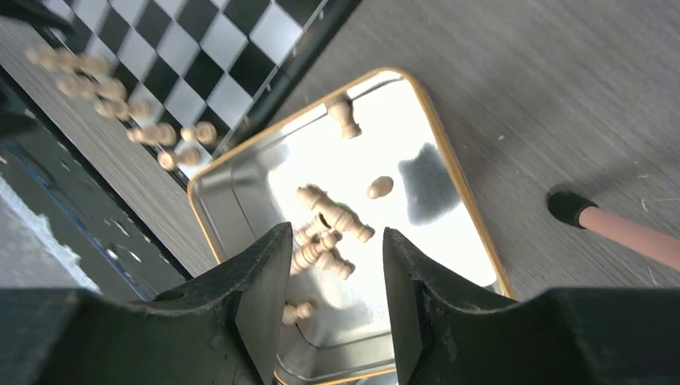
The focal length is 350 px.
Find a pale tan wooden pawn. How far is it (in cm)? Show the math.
Pixel: (381, 186)
Edge pixels: (366, 194), (393, 180)
Apparent size = √((393 − 366)² + (194 − 180)²) = 30 px
True size ≈ 2.3 cm
Distance from the camera = focal length × true size ÷ apparent size = 350 × 2.3 ÷ 30 = 26.8 cm
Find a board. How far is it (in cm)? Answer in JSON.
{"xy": [208, 58], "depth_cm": 27.6}
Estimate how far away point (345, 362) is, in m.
0.274
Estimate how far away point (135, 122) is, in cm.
31.3
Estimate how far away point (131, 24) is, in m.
0.293
